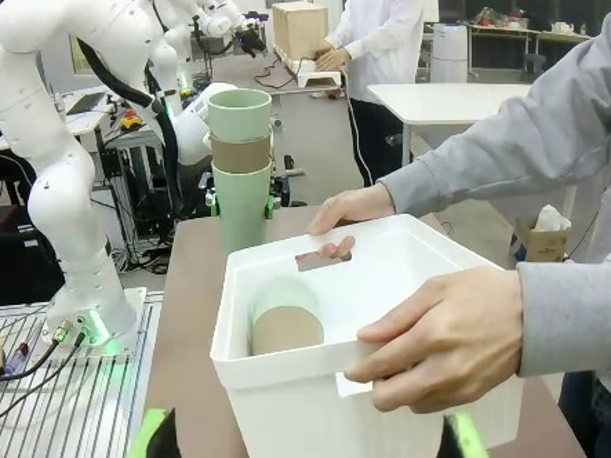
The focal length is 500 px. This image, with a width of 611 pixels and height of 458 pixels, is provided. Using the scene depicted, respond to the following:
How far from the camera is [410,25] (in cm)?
191.6

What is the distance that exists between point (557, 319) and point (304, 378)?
18.3 cm

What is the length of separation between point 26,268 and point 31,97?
177.7 centimetres

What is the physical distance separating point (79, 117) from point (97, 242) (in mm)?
1815

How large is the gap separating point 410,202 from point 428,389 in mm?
407

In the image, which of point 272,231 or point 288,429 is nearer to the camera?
point 288,429

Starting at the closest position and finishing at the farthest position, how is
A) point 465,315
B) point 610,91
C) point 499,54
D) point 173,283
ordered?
point 465,315
point 610,91
point 173,283
point 499,54

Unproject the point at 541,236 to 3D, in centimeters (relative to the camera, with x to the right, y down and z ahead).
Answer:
(101.5, 1.8, 200.8)

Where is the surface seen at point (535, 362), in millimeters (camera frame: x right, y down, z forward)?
(150, 82, 294)

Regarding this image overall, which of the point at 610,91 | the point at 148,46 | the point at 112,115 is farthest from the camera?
the point at 112,115

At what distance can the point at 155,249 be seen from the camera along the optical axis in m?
2.619

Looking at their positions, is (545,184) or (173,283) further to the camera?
(173,283)

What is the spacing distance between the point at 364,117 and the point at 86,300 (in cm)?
157.9

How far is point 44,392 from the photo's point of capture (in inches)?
35.54

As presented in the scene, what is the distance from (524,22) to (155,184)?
4.275 metres

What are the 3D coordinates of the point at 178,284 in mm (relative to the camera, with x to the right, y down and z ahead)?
(-253, 110, 979)

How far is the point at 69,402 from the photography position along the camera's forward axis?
0.887m

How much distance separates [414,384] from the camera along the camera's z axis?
0.290m

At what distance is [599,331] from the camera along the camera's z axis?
11.30 inches

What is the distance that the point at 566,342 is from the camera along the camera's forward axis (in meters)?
0.289

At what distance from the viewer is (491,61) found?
194.54 inches

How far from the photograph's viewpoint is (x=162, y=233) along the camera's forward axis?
2.757m

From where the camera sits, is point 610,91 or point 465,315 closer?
point 465,315
